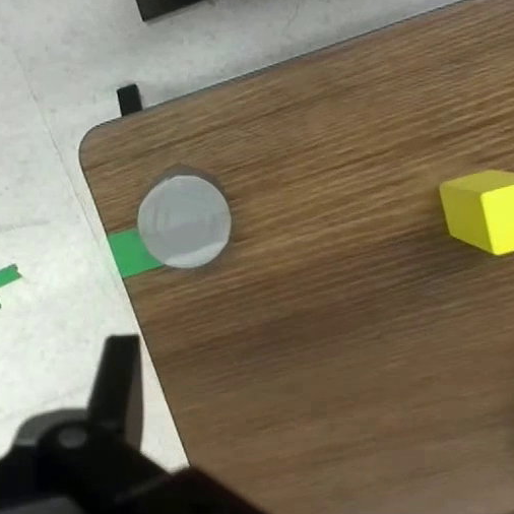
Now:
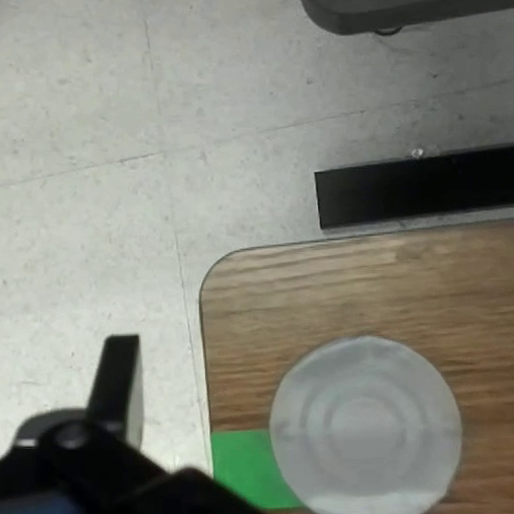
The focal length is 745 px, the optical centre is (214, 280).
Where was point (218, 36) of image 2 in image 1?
out of view
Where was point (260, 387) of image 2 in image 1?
[128, 204]
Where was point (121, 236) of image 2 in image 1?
out of view
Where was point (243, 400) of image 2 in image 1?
[120, 214]
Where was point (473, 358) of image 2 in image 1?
[244, 160]
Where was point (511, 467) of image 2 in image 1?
[274, 214]
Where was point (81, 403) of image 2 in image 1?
out of view
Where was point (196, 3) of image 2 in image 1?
out of view
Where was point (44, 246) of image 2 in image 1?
out of view
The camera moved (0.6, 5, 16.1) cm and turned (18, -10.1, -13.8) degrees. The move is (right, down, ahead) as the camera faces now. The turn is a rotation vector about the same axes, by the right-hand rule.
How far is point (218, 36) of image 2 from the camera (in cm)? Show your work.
Match in image 1: out of view, so can't triangulate
Estimated depth ≈ 98.3 cm
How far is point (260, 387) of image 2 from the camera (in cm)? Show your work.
Match in image 1: (128, 204)
Lens distortion: small
Corrected for the turn = (128, 204) rotated by (-18, 10.1, 13.8) degrees = (251, 436)
Shift in y = 436 − 387 = 49 px
Pixels from centre = 436 − 280 = 156 px
Depth = (focal length × move down − pixels from centre × move ahead) / shift = (745 × 5 − 156 × 16.1) / 49 = (3725 − 2511.6) / 49 = 1213.4 / 49 = 24.8 cm
